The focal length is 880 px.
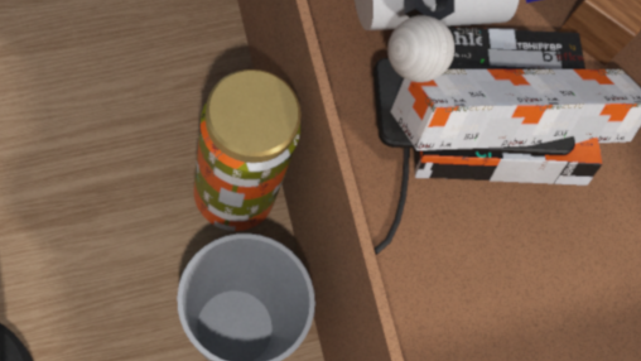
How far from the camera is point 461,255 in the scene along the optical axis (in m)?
0.674

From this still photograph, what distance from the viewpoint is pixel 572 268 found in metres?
0.686

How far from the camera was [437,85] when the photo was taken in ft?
1.955

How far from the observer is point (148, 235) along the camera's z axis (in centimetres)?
64.0

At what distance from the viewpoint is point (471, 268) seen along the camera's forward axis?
0.672m

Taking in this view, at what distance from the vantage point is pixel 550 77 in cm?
64.7

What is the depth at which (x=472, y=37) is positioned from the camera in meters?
0.699

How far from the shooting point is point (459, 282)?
0.666 m

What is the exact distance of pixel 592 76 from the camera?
66.6cm
